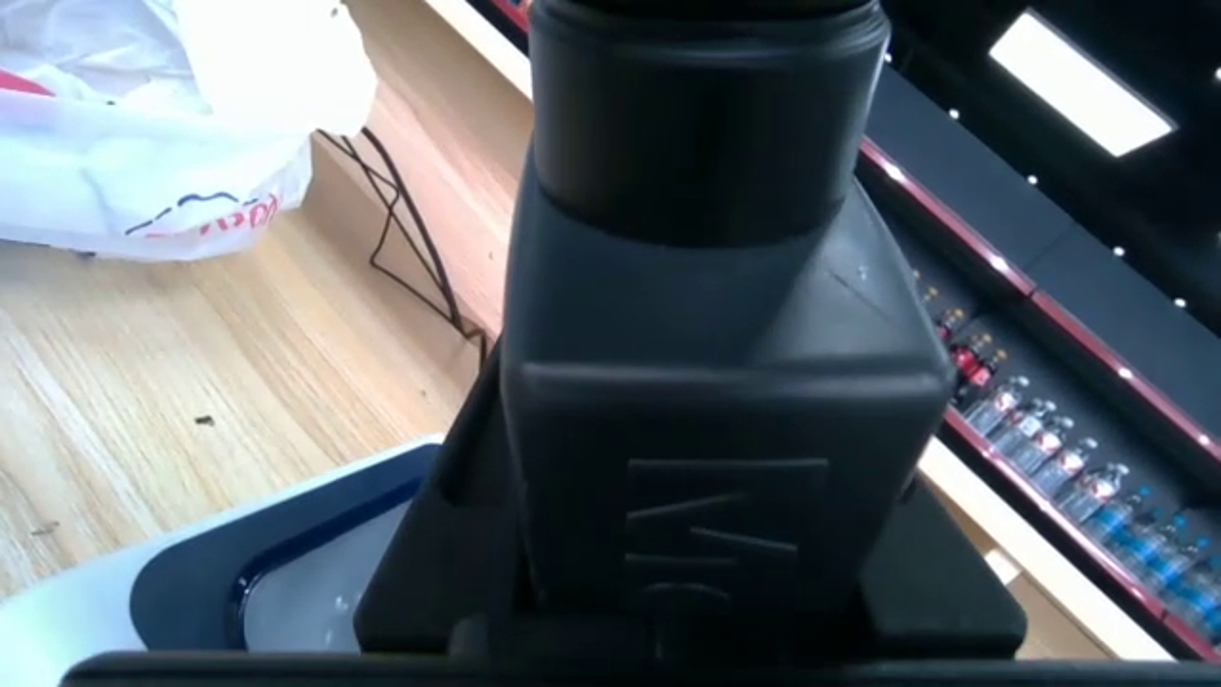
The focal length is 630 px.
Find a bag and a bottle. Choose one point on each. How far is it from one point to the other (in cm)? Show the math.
Bag: at (155, 159), depth ≈ 19.6 cm
Bottle: at (985, 416), depth ≈ 157.1 cm
Difference in the image plane ≈ 111.9 cm
Depth difference = 157.1 − 19.6 = 137.5 cm
Distance = √(difference in the image plane² + depth difference²) = √(111.9² + 137.5²) = 177.3 cm
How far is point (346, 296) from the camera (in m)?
0.363
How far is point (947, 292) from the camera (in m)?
1.664
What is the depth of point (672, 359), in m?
0.051
